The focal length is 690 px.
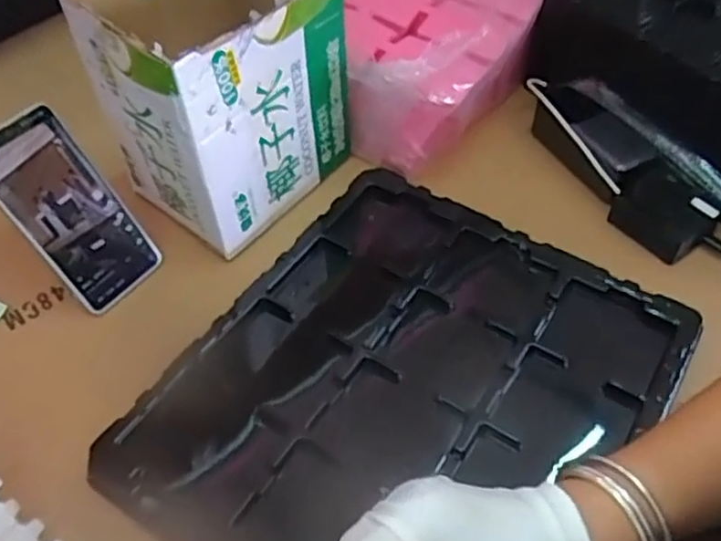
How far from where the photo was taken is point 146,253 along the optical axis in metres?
0.62

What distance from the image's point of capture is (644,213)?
0.63 meters

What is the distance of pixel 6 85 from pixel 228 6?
36.7cm

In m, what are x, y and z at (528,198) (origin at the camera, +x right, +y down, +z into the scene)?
(0.174, -0.075, 0.697)

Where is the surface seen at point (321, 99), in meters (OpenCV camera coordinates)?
(-0.036, -0.159, 0.635)

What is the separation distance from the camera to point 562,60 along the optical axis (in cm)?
71.2

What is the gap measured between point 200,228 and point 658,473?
429 millimetres

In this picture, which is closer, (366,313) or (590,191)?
(590,191)

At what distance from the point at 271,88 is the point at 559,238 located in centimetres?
32.5

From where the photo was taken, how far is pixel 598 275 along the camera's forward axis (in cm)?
59.2

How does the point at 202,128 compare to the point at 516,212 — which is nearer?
the point at 202,128

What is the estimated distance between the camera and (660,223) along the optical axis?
0.62 metres

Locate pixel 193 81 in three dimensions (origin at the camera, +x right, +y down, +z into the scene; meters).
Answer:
(-0.119, -0.135, 0.489)

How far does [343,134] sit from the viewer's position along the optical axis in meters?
0.69

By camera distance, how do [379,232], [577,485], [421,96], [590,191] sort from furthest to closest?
[379,232], [590,191], [421,96], [577,485]

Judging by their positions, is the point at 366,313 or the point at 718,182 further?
the point at 366,313

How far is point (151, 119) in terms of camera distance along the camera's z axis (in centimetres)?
54.1

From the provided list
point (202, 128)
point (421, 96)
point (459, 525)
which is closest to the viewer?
point (459, 525)

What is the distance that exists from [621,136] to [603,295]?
18.0cm

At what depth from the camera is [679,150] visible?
63.9 centimetres

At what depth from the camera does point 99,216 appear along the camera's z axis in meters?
0.59

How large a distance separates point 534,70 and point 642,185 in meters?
0.18
